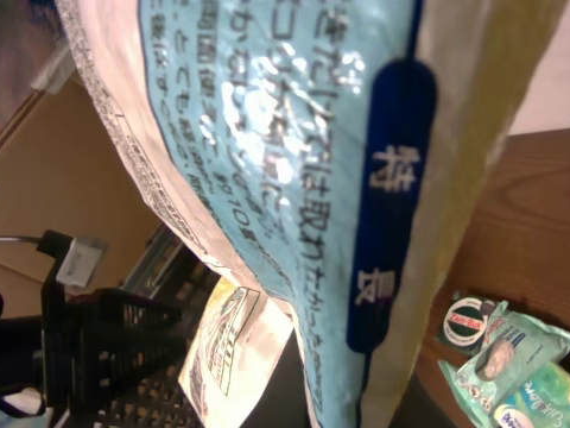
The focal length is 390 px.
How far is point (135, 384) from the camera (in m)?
0.31
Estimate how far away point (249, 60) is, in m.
0.06
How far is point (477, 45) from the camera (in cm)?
4.8
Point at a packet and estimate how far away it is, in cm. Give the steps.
Pixel: (523, 342)
Edge pixels: (457, 404), (540, 321)
Size in the image = √((540 - 457)² + (404 - 321)²) = 117 px
Real size ≈ 11.4 cm
Depth = focal length · real size / size in the image = 390 · 11.4 / 117 = 38.0 cm
